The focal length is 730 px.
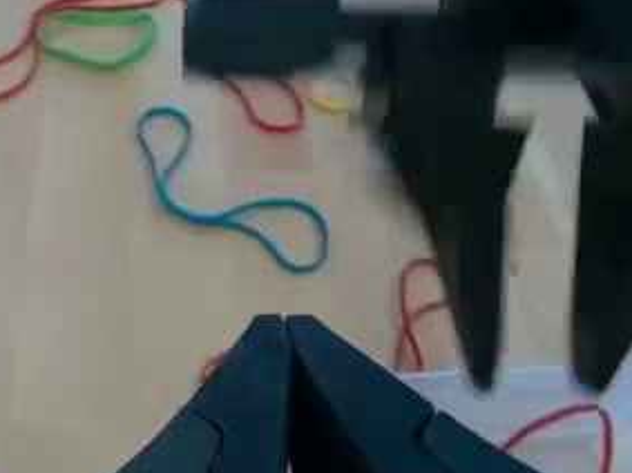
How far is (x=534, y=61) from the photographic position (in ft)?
0.57

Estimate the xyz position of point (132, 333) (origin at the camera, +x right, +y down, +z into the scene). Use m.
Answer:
(-0.078, 0.041, 0.301)

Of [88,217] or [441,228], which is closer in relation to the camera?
[441,228]

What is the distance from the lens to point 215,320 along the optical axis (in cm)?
31.6

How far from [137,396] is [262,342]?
0.689 feet

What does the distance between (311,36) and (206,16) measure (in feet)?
0.07

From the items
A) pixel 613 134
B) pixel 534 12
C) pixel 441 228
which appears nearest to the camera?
pixel 534 12

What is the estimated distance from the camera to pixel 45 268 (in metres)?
0.31

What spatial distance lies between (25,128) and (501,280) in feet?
0.84

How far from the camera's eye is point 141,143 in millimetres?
361

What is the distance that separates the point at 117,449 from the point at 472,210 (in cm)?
17.0

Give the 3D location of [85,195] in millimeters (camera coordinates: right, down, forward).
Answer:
(-110, -20, 334)

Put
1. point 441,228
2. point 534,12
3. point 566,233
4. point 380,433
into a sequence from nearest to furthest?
point 380,433, point 534,12, point 441,228, point 566,233

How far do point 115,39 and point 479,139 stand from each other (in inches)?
11.40

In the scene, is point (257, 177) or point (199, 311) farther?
point (257, 177)

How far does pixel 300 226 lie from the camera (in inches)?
14.12

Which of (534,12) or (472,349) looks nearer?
(534,12)

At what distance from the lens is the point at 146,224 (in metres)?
0.33

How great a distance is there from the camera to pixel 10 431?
0.26 metres

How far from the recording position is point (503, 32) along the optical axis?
0.17 m

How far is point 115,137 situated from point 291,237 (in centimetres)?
10.4

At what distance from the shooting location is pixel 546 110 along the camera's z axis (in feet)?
1.51

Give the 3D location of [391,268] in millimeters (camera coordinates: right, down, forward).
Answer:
(35, 15, 360)
